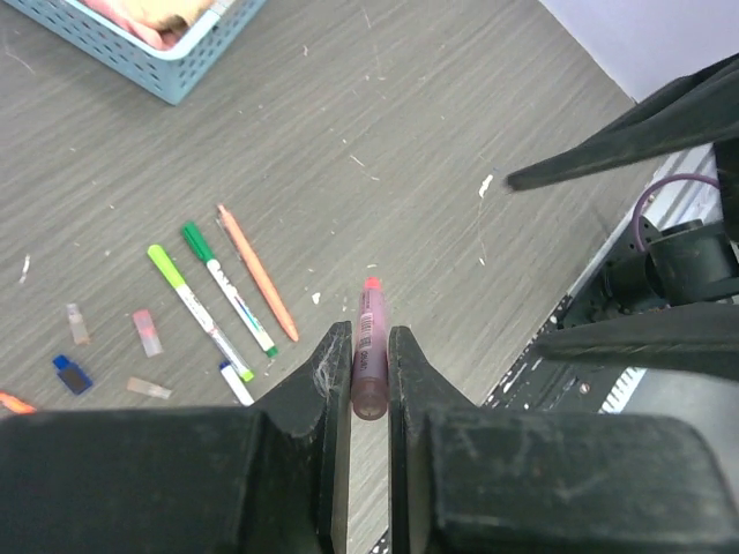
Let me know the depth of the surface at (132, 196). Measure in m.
~0.402m
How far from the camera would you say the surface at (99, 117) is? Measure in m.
~0.410m
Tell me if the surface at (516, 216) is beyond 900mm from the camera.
no
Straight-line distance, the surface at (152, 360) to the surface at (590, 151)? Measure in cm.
~36.4cm
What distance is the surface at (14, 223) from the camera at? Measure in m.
~0.370m
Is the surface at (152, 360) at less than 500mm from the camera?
yes
